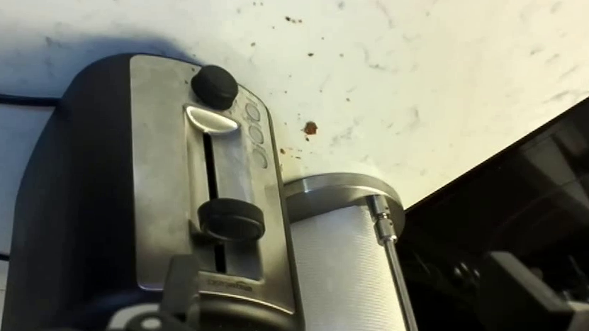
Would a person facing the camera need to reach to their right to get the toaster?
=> yes
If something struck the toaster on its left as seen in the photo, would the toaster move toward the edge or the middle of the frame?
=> the middle
